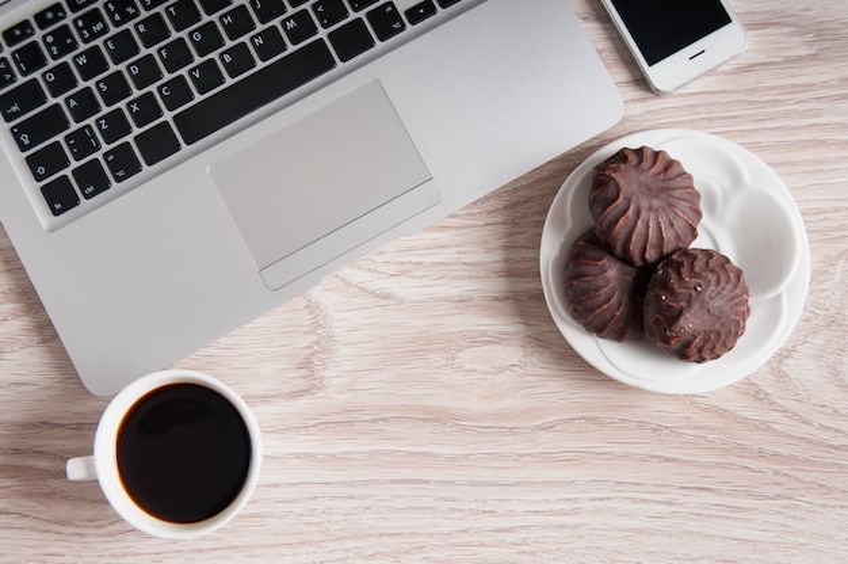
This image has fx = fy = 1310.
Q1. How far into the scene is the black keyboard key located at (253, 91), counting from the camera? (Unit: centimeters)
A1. 72.9 centimeters.

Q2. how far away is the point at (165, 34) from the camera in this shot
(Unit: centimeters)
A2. 72.6 centimeters.

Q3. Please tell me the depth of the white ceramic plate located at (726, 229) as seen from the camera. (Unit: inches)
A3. 29.1 inches.

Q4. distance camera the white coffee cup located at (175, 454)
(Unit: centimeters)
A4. 72.1 centimeters.

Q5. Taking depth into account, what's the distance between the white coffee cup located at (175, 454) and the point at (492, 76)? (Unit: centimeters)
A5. 27.4 centimeters.

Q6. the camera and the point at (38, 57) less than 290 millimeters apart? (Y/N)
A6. N.

